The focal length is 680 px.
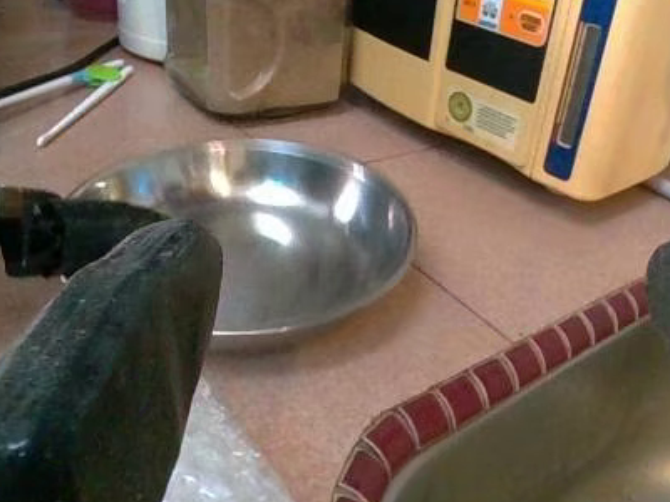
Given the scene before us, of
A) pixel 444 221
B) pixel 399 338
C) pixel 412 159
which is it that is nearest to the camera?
pixel 399 338

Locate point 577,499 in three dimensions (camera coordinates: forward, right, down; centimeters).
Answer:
(39.1, 14.1, 14.5)

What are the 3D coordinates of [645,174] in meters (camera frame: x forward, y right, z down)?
(0.400, 0.191, -0.047)

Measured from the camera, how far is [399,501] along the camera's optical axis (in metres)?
0.253

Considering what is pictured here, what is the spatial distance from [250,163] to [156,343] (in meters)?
0.304

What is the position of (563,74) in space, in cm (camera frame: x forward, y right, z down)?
(35.4, 12.5, -9.6)

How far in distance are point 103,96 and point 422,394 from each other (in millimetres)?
344

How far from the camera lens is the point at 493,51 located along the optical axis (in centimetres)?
38.4

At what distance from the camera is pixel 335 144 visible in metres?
0.462

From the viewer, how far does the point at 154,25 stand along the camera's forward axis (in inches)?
21.35

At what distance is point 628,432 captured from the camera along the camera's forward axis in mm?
389

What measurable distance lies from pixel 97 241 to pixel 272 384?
89mm

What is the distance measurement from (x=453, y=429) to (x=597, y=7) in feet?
0.727

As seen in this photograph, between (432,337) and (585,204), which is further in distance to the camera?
(585,204)

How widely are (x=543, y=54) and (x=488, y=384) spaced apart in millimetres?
188

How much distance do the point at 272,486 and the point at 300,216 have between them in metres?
0.186

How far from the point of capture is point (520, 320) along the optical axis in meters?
0.319

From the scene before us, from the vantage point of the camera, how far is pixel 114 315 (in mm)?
72

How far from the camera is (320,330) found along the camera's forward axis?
0.291 metres

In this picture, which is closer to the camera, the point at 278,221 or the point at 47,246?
the point at 47,246

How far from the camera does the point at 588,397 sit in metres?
0.339

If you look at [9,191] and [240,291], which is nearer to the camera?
[9,191]

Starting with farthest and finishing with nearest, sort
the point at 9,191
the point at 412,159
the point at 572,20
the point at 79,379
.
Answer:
the point at 412,159 > the point at 572,20 > the point at 9,191 > the point at 79,379
